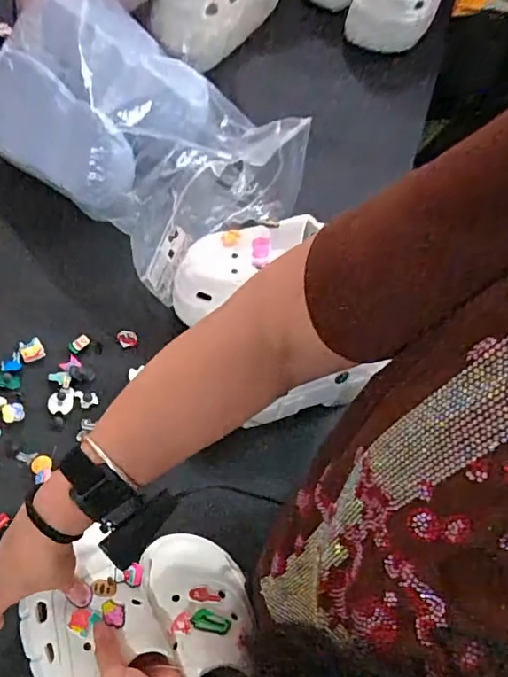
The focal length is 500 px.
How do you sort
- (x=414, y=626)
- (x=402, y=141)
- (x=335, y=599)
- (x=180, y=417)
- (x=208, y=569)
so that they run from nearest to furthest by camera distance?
1. (x=414, y=626)
2. (x=335, y=599)
3. (x=180, y=417)
4. (x=208, y=569)
5. (x=402, y=141)

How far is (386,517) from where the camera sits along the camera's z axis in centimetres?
25.5

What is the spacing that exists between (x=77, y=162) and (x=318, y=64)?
481 millimetres

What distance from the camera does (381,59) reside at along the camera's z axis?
999 millimetres

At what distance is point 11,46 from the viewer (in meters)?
0.72

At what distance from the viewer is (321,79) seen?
99.3 cm

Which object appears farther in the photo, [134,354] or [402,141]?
[402,141]

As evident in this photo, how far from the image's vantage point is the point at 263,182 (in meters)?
0.79

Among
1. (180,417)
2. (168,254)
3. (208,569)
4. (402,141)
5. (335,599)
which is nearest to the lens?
(335,599)

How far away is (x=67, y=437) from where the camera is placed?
0.56 metres

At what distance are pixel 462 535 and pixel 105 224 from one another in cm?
56.8

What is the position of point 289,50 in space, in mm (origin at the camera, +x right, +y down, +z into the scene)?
(27, -398, 981)

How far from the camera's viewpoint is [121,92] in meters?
0.70

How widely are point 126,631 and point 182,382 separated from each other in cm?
22.2

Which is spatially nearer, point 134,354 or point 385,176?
point 134,354

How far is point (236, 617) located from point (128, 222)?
465 millimetres

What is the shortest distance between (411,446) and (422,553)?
0.05 metres

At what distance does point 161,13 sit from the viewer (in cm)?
88.7

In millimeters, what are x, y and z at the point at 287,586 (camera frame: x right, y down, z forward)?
(27, 179, 342)

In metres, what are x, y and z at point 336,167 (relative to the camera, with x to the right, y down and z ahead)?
(0.117, -0.254, 1.062)

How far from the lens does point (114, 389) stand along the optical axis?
61.0 centimetres

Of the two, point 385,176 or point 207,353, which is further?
point 385,176

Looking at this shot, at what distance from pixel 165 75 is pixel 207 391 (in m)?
0.52
